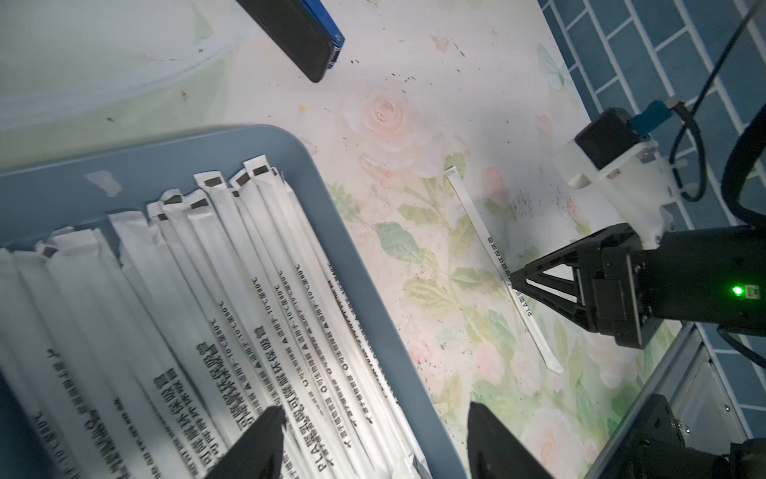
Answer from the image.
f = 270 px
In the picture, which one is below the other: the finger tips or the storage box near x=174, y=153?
In the picture, the finger tips are below the storage box near x=174, y=153.

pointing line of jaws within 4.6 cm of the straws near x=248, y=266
no

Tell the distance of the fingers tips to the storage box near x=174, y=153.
Estimated at 16.1 cm.

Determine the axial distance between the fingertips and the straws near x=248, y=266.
Close to 9.1 cm.

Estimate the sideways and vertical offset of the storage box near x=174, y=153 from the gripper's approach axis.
It's 11.1 cm left and 6.9 cm up in the gripper's frame.

